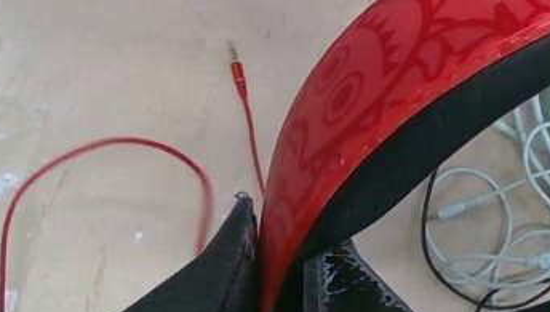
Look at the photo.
In this picture, how far from the camera is the surface at <50, 256> in cm? Roughly is fine. -> About 43 centimetres from the camera.
How far does the surface at <184, 213> lie from the point of view of this shot in cm? Roughly is fine. -> The camera is 46 centimetres from the surface at <184, 213>.
What is the true 3D distance from the surface at <245, 148> to the surface at <24, 106> in cm? Roughly is fine. -> About 14 centimetres.
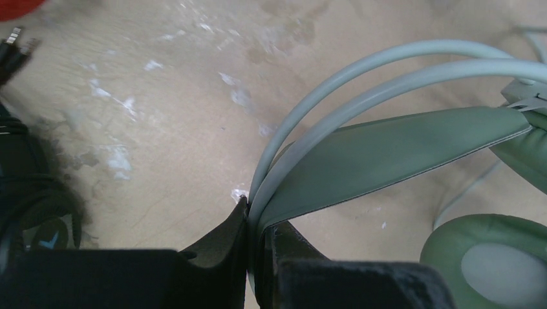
In this picture, how far from the camera is the surface at <151, 76> in cm? Roughly is fine. -> About 22 centimetres from the camera.
How far does the surface at <269, 244> lie from the point of view of this shot in cm? Roughly is fine. -> The camera is 9 centimetres from the surface at <269, 244>.
What is the true 3D distance from the surface at <269, 244> to the surface at <193, 147> in cm? Roughly is fine. -> About 18 centimetres.
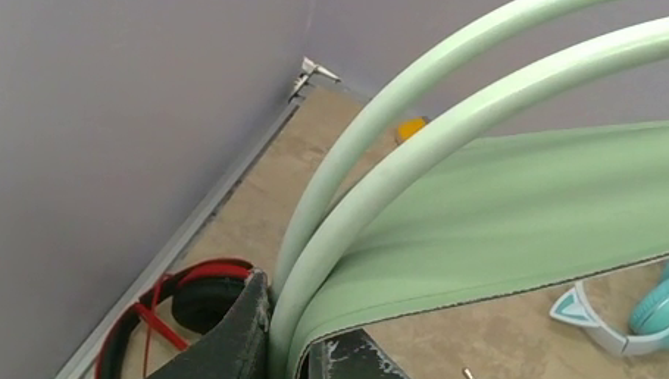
In this picture, how far from the camera is the surface at <302, 307> in cm? Roughly is fine. -> About 11 centimetres from the camera.
How far does the surface at <333, 259> lie from the point of view of this shot in cm? Roughly is fine. -> The camera is 10 centimetres from the surface at <333, 259>.
What is the true 3D distance from the surface at <606, 296> to the surface at <302, 307> in cm? Roughly is fine. -> About 72 centimetres.
